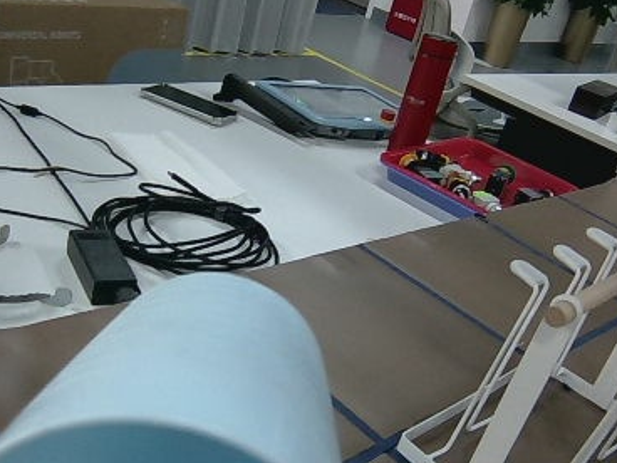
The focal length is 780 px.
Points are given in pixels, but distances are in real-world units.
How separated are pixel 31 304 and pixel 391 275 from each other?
0.369m

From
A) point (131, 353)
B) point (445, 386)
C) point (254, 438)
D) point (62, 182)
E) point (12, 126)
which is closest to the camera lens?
point (254, 438)

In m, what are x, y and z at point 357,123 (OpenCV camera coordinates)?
(0.091, -0.198, 1.436)

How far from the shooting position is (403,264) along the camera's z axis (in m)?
0.868

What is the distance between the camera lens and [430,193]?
1241 millimetres

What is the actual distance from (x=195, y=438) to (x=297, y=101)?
130.5 cm

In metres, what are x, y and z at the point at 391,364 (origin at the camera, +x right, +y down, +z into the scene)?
(0.073, 0.118, 0.684)

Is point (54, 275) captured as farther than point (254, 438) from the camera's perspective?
Yes

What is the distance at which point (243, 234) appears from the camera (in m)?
0.976

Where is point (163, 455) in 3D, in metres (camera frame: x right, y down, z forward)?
(-0.035, 0.055, 0.188)

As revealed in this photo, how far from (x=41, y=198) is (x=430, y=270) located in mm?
476

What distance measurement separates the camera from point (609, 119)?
206.2 cm

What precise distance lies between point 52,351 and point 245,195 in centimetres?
54.8

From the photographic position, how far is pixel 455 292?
838 mm

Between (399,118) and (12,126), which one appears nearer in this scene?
(12,126)

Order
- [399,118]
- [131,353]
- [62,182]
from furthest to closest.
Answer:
1. [399,118]
2. [62,182]
3. [131,353]

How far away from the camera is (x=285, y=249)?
39.02 inches

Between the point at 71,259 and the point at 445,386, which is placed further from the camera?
the point at 71,259

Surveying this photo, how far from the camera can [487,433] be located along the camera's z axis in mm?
529

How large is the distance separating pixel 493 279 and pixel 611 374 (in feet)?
0.692

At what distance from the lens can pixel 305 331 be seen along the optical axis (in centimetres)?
20.2

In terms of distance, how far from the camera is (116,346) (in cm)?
16.0

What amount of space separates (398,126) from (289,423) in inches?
50.68
